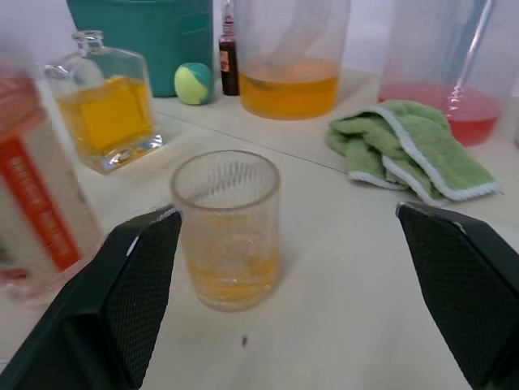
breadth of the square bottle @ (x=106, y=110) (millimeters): 104
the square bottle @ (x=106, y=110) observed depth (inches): 13.6
